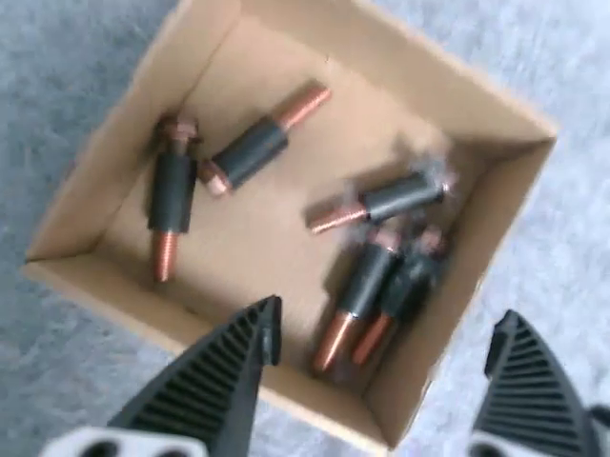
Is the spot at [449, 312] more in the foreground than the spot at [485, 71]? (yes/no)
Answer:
Yes.
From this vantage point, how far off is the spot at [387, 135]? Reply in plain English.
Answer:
The spot at [387, 135] lies at roughly 22 cm from the camera.
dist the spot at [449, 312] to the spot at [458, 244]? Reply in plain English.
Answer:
The Euclidean distance from the spot at [449, 312] to the spot at [458, 244] measures 4 cm.
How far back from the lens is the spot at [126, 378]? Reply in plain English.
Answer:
Along the camera's viewing axis, the spot at [126, 378] is 20 cm out.
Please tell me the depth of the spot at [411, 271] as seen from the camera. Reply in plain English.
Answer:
Along the camera's viewing axis, the spot at [411, 271] is 20 cm out.
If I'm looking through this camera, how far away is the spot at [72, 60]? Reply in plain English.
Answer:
The spot at [72, 60] is at a depth of 21 cm.
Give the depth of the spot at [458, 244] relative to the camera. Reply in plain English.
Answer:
The range from the camera to the spot at [458, 244] is 20 cm.
